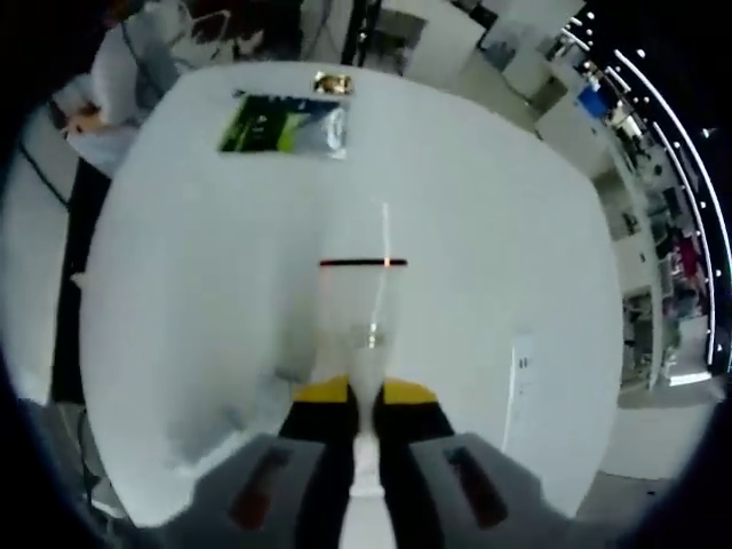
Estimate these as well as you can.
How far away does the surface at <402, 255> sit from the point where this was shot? Approximately 9.6 inches.
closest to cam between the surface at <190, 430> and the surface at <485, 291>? The surface at <190, 430>, I think.
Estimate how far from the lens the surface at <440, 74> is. 52.6 inches from the camera.
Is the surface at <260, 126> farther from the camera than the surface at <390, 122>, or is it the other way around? The surface at <390, 122> is more distant.
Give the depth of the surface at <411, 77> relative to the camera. Maybe 55.1 inches.
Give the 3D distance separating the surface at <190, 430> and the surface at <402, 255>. It comes to 11.4 inches.
